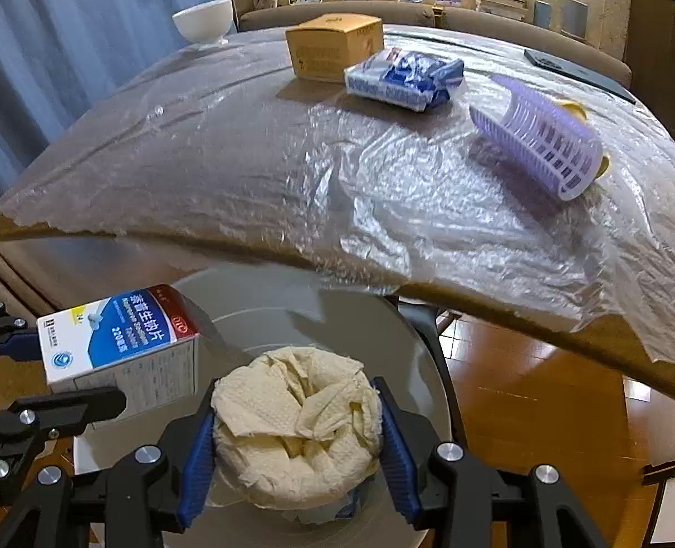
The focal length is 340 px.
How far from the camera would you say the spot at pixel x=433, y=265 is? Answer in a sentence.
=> I'd say 12.2 cm.
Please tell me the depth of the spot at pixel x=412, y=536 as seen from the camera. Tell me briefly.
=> Estimated at 16.4 cm.
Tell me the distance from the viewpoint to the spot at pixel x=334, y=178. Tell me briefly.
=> Approximately 15.8 cm.
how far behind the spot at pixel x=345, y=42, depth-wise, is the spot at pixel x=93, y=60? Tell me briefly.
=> About 49.2 cm.
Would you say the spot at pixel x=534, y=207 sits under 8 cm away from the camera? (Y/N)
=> N
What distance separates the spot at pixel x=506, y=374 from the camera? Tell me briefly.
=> Maybe 87.8 cm.
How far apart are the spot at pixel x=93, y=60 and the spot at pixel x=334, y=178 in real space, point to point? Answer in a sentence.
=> I get 108.9 cm.
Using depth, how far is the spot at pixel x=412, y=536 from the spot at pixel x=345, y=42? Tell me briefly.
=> Best guess: 33.0 cm.
